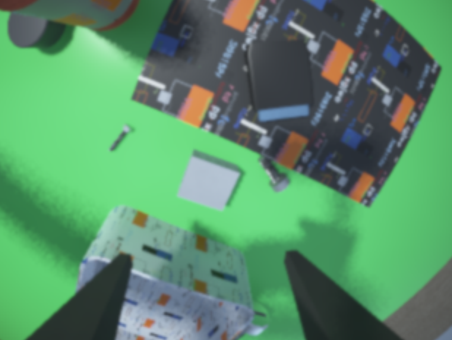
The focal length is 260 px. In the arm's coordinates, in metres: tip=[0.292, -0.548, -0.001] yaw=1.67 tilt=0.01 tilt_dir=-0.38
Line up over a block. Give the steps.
Block: pixel (208, 179)
Going straight down, the gripper lands at: (207, 197)
Gap right in the image ≈ 0.001 m
Gap up in the image ≈ 0.015 m
Image right, in the arm's axes = (cos(yaw), sin(yaw)) = (cos(1.67), sin(1.67)) = (-0.099, 0.995)
Image up, in the arm's axes = (-sin(yaw), cos(yaw)) = (-0.995, -0.099)
Move = gap right × image right + gap up × image up = 0.001 × (-0.099, 0.995) + 0.015 × (-0.995, -0.099) = (-0.015, 0.000) m
Goal = tip + move = (0.292, -0.548) + (-0.015, 0.000) = (0.277, -0.548) m
Length of the move = √((-0.015)² + 0.000²) = 0.015 m
Already lined up (within 0.02 m)? 0.015 < 0.02, so yes
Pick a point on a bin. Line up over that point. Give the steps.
Bin: pixel (164, 314)
Going straight down, the gripper lands at: (207, 197)
Gap right in the image ≈ -0.048 m
Gap up in the image ≈ -0.154 m
Image right, in the arm's axes = (cos(yaw), sin(yaw)) = (cos(1.67), sin(1.67)) = (-0.099, 0.995)
Image up, in the arm's axes = (-sin(yaw), cos(yaw)) = (-0.995, -0.099)
Move = gap right × image right + gap up × image up = -0.048 × (-0.099, 0.995) + (-0.154) × (-0.995, -0.099) = (0.158, -0.033) m
Goal = tip + move = (0.292, -0.548) + (0.158, -0.033) = (0.450, -0.581) m
Length of the move = √(0.158² + (-0.033)²) = 0.161 m
Already lined up (within 0.02 m)? 0.161 ≥ 0.02, so no
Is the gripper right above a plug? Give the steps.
Plug: pixel (280, 78)
Going straight down, the gripper lands at: (207, 197)
Gap right in the image ≈ 0.042 m
Gap up in the image ≈ 0.083 m
Image right, in the arm's axes = (cos(yaw), sin(yaw)) = (cos(1.67), sin(1.67)) = (-0.099, 0.995)
Image up, in the arm's axes = (-sin(yaw), cos(yaw)) = (-0.995, -0.099)
Move = gap right × image right + gap up × image up = 0.042 × (-0.099, 0.995) + 0.083 × (-0.995, -0.099) = (-0.087, 0.034) m
Goal = tip + move = (0.292, -0.548) + (-0.087, 0.034) = (0.205, -0.514) m
Length of the move = √((-0.087)² + 0.034²) = 0.093 m
Lined up (within 0.02 m)? 0.093 ≥ 0.02, so no
